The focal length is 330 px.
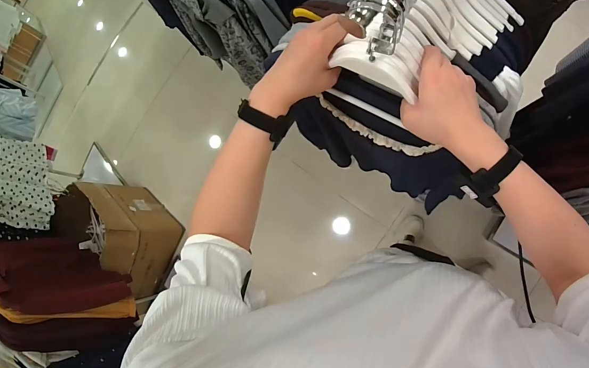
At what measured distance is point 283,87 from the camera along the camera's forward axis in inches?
15.73

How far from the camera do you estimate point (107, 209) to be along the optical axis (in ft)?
4.395

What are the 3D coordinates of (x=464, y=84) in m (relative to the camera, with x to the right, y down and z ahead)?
(0.208, -0.120, 0.351)

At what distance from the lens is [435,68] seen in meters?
0.348

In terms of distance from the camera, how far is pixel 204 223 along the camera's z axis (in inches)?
15.66

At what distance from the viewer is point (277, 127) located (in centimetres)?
41.6

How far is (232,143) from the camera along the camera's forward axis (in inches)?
15.82

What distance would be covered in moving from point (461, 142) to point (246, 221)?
0.278 meters

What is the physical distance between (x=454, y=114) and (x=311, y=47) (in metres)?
0.196

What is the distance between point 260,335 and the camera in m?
0.252

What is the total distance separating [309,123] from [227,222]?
0.326m

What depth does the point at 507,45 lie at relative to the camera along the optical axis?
1.360 ft

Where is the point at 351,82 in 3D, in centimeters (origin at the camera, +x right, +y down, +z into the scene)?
(8.0, -14.4, 44.9)

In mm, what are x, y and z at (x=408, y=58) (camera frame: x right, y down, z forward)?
(134, -151, 356)

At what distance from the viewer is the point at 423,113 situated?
0.366 metres
